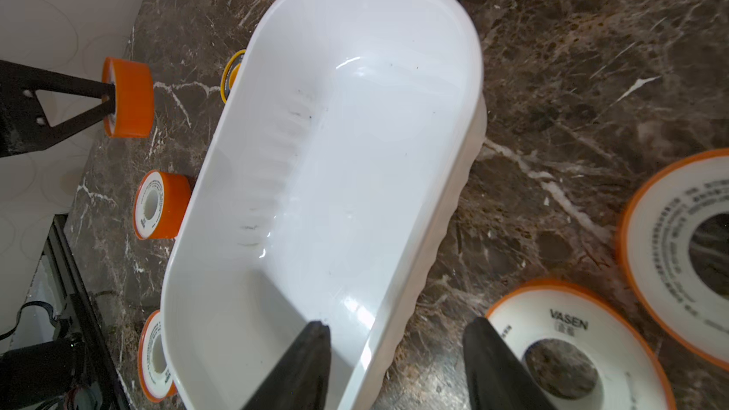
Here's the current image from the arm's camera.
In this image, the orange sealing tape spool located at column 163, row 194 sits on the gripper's left.
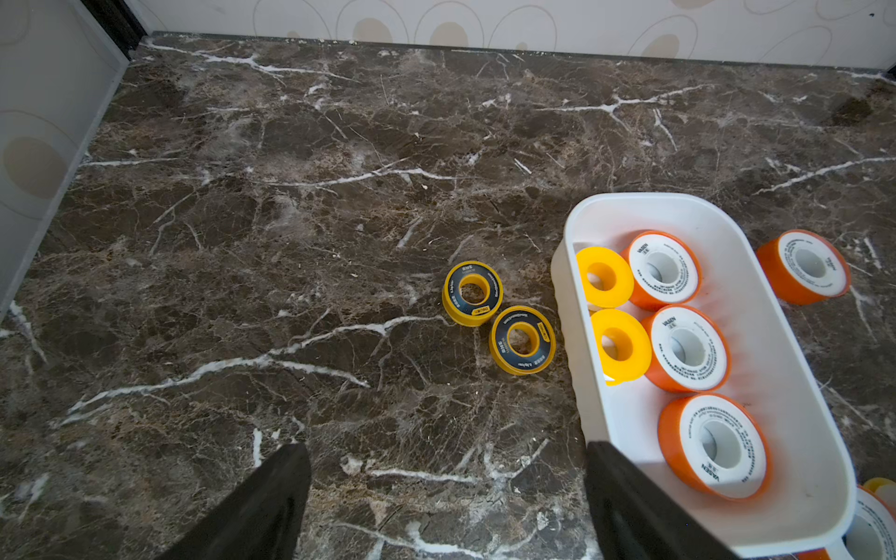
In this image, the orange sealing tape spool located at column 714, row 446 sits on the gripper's right.
